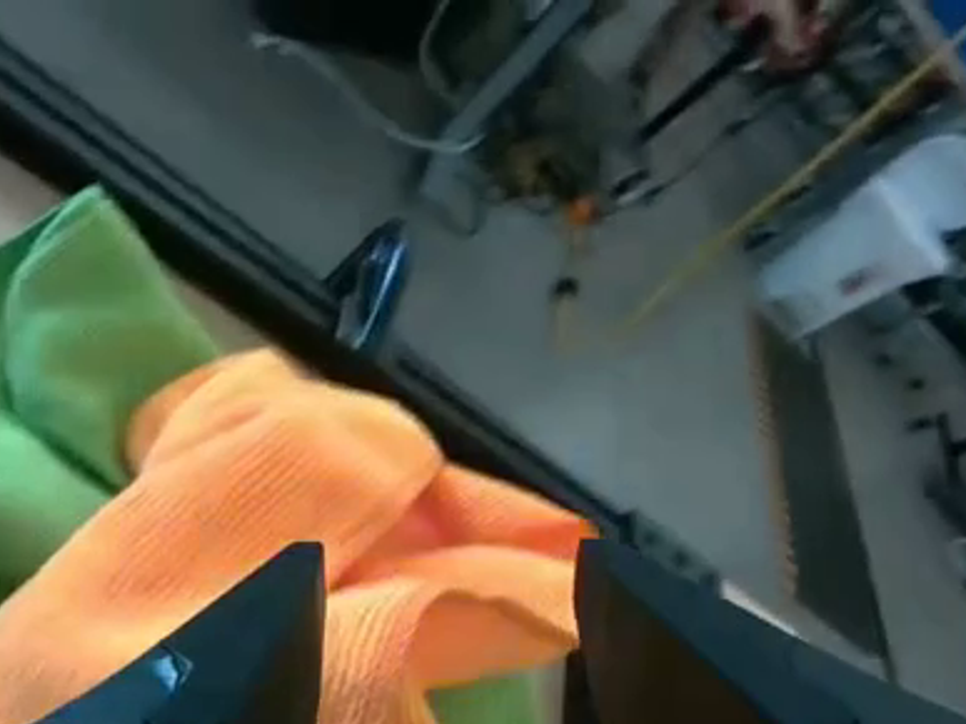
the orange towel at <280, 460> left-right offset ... 3.7 cm to the left
